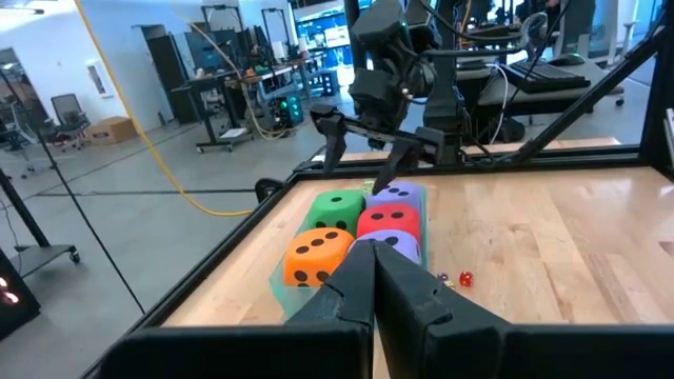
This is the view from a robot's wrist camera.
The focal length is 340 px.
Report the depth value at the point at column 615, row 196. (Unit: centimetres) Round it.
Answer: 56 centimetres.
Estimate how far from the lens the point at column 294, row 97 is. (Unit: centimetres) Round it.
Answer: 510 centimetres.
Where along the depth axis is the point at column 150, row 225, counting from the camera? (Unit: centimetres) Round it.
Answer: 288 centimetres.
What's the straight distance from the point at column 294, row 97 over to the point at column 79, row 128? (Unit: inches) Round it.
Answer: 152 inches.
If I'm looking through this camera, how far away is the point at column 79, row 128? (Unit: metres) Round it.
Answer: 5.79 metres.
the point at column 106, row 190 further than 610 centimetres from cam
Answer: No.
